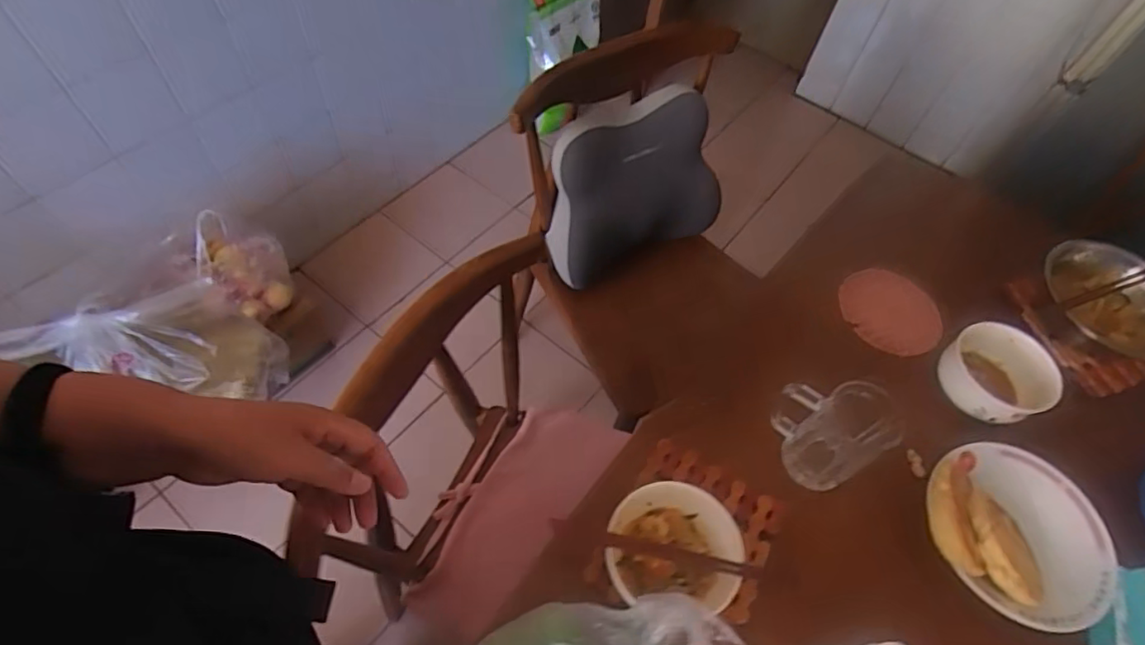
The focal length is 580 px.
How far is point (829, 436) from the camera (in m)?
0.623
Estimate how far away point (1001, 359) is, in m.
0.716
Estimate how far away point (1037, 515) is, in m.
0.619
